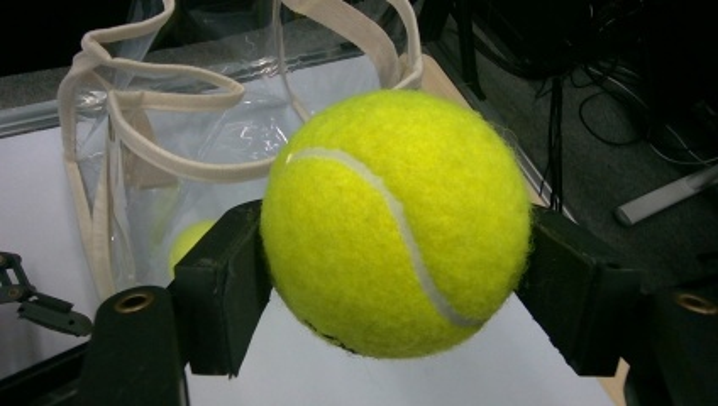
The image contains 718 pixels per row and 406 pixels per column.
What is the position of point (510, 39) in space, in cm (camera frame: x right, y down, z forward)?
(62.8, -67.3, 151.1)

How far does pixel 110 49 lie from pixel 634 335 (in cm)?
29.4

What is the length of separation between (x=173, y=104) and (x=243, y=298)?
18.5 centimetres

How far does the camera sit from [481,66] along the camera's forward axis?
4.946 feet

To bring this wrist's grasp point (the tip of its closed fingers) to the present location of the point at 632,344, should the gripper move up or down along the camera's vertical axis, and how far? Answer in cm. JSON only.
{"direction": "down", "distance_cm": 2.0}

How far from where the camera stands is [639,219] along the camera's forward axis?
120.2 cm

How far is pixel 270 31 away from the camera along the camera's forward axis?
360mm

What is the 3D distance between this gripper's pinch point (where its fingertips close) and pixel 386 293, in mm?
45

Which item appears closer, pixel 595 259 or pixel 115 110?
pixel 595 259

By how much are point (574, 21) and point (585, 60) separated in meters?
0.306

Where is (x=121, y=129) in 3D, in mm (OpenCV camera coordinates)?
(-108, -33, 166)

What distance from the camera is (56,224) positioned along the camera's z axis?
33.9cm

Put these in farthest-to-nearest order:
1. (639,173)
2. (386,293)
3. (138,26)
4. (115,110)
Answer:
1. (639,173)
2. (138,26)
3. (115,110)
4. (386,293)

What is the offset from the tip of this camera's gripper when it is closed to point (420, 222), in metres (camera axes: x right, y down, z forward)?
(0.003, -0.003, -0.045)

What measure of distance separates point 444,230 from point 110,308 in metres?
0.060

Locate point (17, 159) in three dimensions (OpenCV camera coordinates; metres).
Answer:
(-0.335, -0.042, 0.360)

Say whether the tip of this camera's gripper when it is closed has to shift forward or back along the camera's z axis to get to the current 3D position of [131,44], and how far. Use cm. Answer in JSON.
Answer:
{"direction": "forward", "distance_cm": 12.9}

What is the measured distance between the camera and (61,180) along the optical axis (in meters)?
0.358

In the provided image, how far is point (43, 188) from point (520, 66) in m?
1.602

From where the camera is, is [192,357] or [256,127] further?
[256,127]

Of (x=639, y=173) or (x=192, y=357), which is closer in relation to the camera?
(x=192, y=357)

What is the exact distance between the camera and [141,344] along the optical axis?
55 millimetres

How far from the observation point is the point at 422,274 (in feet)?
0.224

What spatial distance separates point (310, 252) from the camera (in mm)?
72

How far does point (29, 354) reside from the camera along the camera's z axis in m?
0.289

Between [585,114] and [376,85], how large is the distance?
4.349 ft

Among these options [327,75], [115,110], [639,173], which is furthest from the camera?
[639,173]
